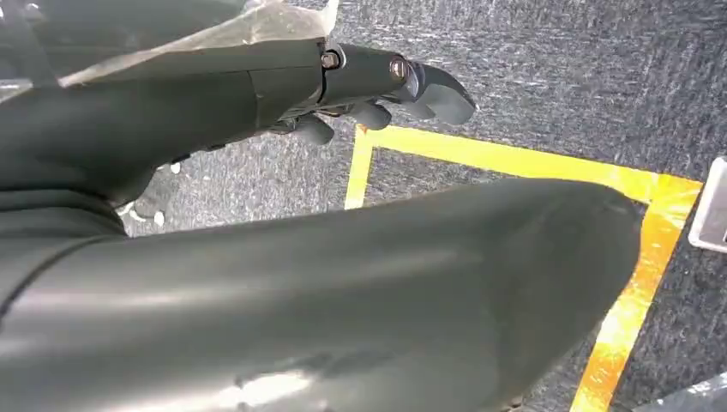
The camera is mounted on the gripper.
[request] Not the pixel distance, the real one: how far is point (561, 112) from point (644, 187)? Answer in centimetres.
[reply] It's about 14.9 cm.
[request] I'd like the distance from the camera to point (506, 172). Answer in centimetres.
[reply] Maybe 57.9 cm.
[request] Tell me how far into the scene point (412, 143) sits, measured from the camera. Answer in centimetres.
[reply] It's about 66.8 cm away.
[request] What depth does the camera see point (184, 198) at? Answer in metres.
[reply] It's about 1.059 m away.
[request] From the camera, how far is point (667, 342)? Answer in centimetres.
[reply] The camera is 48.6 cm from point (667, 342).
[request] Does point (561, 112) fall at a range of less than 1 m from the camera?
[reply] Yes
